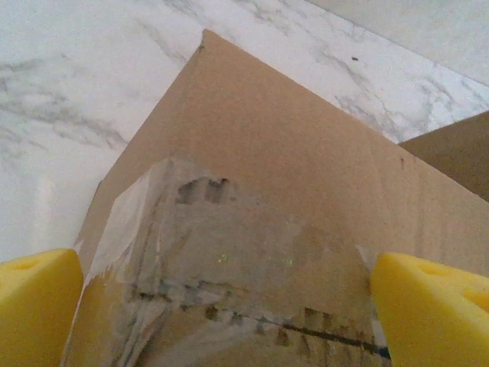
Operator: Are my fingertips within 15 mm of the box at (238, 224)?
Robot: No
